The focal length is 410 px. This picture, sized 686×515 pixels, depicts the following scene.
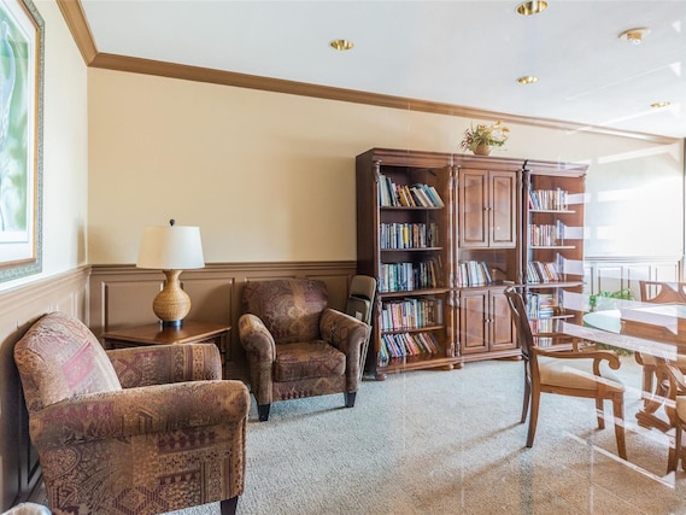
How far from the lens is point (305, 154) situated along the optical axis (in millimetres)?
3658

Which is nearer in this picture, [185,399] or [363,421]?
[185,399]

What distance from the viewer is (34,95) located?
174 centimetres

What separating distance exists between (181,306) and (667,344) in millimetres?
3200

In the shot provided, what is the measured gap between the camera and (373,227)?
3550 mm

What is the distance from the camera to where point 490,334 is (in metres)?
3.99

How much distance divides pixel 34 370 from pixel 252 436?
1.45 m

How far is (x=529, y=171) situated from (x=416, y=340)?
2.02 meters

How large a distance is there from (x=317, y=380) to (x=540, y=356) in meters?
1.47

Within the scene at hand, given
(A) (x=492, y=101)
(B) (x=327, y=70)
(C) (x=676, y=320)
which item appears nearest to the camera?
(C) (x=676, y=320)

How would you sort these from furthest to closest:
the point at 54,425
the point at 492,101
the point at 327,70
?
1. the point at 492,101
2. the point at 327,70
3. the point at 54,425

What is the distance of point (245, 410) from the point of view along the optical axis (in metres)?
1.65

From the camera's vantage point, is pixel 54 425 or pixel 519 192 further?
pixel 519 192

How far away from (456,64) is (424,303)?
6.75 feet

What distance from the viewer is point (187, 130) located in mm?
3298

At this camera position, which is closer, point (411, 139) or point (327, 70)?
point (327, 70)

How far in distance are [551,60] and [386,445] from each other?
9.72 feet

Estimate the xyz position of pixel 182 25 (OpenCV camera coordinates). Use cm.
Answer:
(-101, -146, 262)

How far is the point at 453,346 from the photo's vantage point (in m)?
3.87

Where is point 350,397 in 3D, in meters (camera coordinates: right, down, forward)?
(0.05, 1.01, 2.98)

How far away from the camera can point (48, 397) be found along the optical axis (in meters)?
1.41

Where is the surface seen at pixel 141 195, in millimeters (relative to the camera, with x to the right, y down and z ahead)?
(-1545, -472, 3190)

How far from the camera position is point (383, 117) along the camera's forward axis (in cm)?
395
